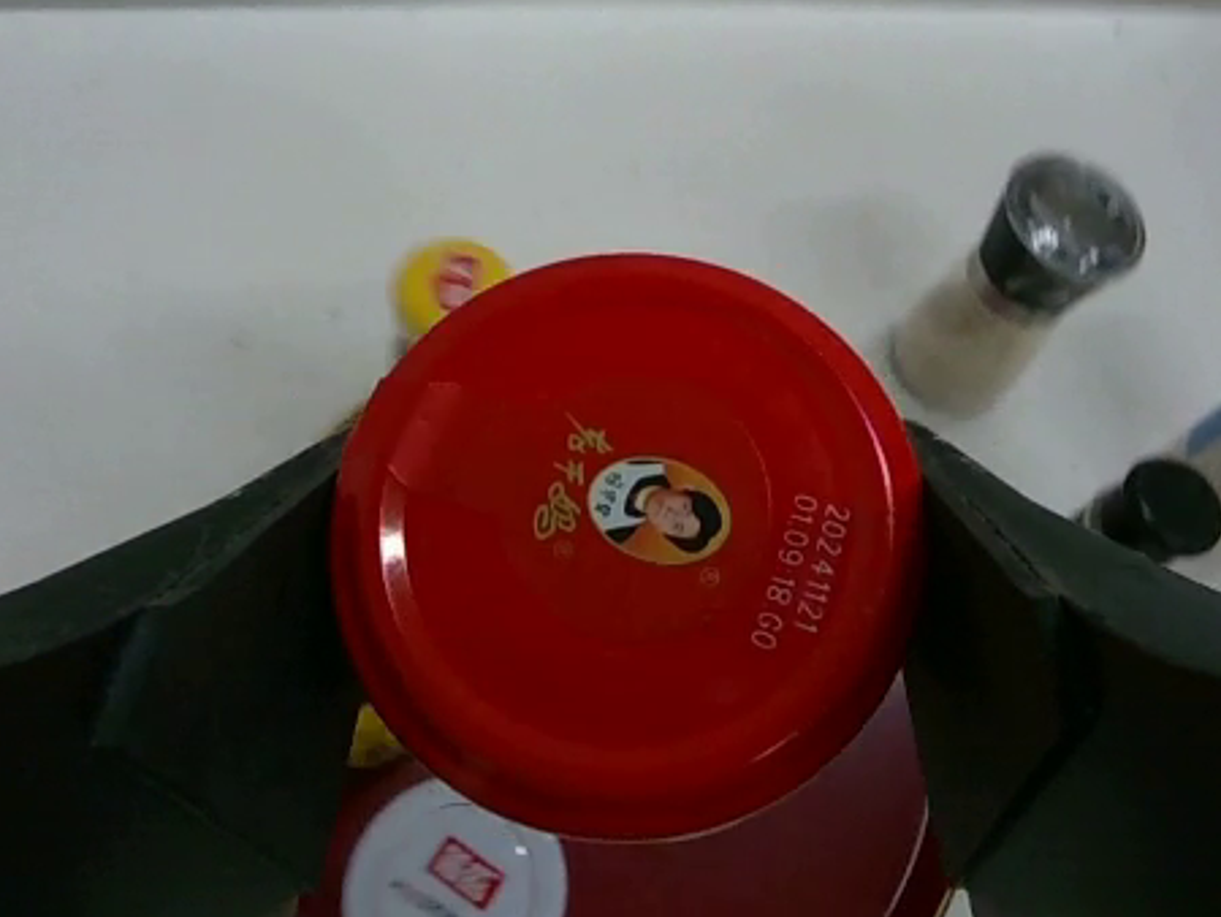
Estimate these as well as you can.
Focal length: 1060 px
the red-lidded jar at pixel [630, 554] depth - 11.1 centimetres
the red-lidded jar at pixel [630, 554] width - 6.3 centimetres
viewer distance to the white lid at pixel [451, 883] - 29.7 centimetres
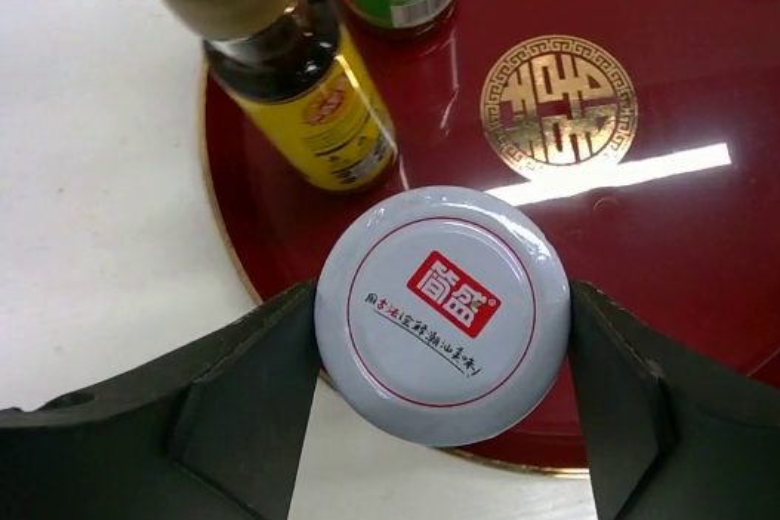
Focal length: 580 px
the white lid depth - 13.8 centimetres
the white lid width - 6.0 centimetres
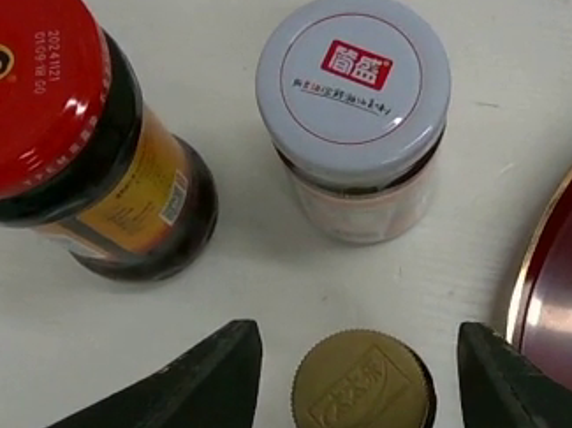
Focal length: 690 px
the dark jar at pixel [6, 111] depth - 17.0 centimetres
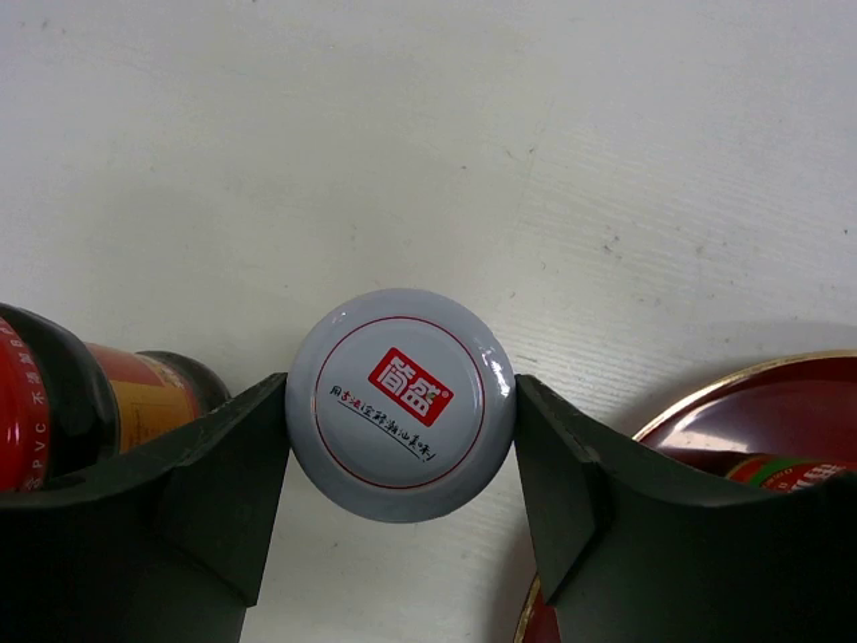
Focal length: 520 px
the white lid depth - 13.0 centimetres
